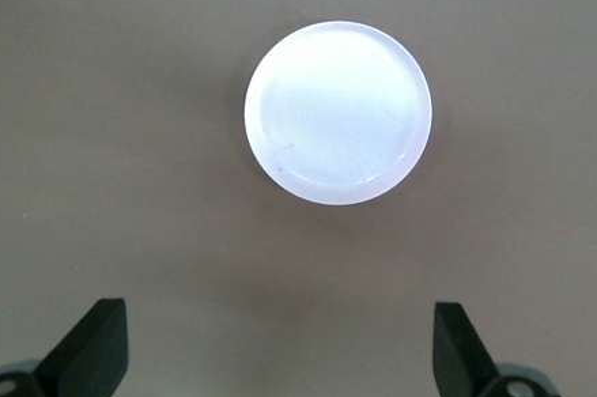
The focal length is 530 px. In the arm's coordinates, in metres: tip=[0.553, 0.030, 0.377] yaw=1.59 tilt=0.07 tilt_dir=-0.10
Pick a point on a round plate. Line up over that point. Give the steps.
Round plate: pixel (336, 101)
Spot straight below the gripper: (308, 113)
Gap right in the picture: about 0.028 m
Gap up in the picture: about 0.011 m
Picture right, in the arm's axes = (cos(yaw), sin(yaw)) = (cos(1.59), sin(1.59)) = (-0.019, 1.000)
Picture up, in the arm's axes = (-sin(yaw), cos(yaw)) = (-1.000, -0.019)
Move = gap right * picture right + gap up * picture up = 0.028 * (-0.019, 1.000) + 0.011 * (-1.000, -0.019) = (-0.012, 0.028) m
New position = tip + move = (0.553, 0.030) + (-0.012, 0.028) = (0.541, 0.058) m
Distance to move = sqrt((-0.012)^2 + 0.028^2) = 0.030 m
Lined up before the move (within 0.02 m)? 0.030 >= 0.02, so no
